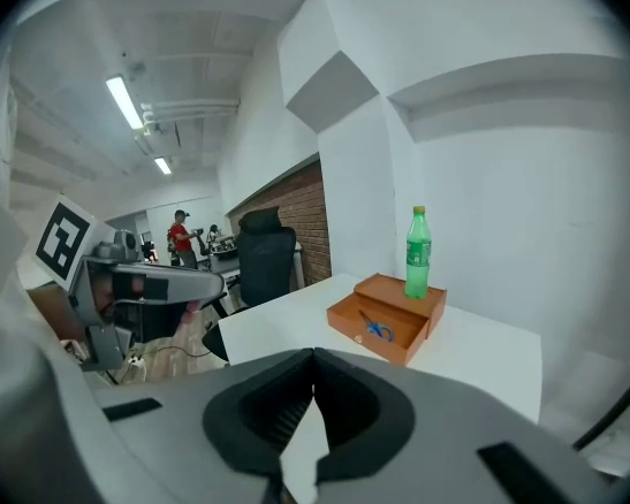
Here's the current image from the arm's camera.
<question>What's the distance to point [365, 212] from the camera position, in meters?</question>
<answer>About 0.690 m.</answer>
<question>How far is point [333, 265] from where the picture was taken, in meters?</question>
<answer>About 0.959 m.</answer>
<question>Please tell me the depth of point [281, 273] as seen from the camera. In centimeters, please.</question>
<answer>About 110.6 cm.</answer>
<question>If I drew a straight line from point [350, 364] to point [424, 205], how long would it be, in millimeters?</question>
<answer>About 753 mm.</answer>
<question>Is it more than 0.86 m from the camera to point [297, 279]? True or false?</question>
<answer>True.</answer>
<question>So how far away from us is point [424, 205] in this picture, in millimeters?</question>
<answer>About 642 mm.</answer>
